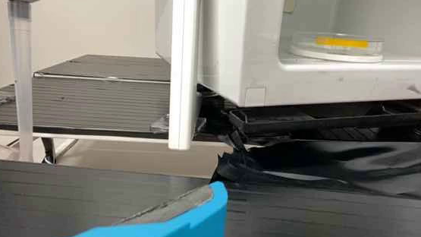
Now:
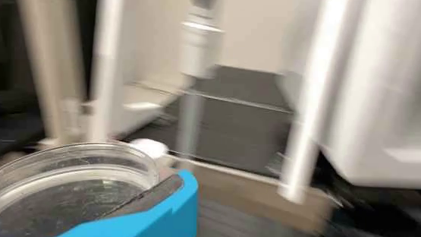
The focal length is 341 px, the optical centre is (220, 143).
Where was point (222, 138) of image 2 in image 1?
[87, 108]
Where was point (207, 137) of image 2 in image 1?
[65, 108]
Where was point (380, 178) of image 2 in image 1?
[274, 99]
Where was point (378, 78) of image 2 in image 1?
out of view
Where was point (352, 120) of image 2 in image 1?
[231, 29]
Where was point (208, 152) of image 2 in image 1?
[66, 121]
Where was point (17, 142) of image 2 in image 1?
out of view
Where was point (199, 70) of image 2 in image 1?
out of view
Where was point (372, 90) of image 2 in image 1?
out of view
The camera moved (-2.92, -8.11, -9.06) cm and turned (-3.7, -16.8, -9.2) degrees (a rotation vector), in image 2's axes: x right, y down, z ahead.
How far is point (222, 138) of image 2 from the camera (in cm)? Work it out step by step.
In image 1: (87, 108)
Lens distortion: small
Corrected for the turn = (87, 108) rotated by (3.7, 16.8, 9.2) degrees = (200, 76)
Disparity in y = 76 - 138 = -62 px
Pixels from centre = 76 - 143 = -67 px
Depth = (focal length * move down - pixels from centre * move ahead) / disparity = (341 * (-8.11) - (-67) * (-9.06)) / (-62) = (-2765.51 - 607.02) / (-62) = -3372.53 / (-62) = 54.4 cm
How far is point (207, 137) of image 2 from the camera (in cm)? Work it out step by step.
In image 1: (65, 108)
Lens distortion: small
Corrected for the turn = (65, 108) rotated by (3.7, 16.8, 9.2) degrees = (181, 74)
Disparity in y = 74 - 137 = -63 px
Pixels from centre = 74 - 143 = -69 px
Depth = (focal length * move down - pixels from centre * move ahead) / disparity = (341 * (-8.11) - (-69) * (-9.06)) / (-63) = (-2765.51 - 625.14) / (-63) = -3390.65 / (-63) = 53.8 cm
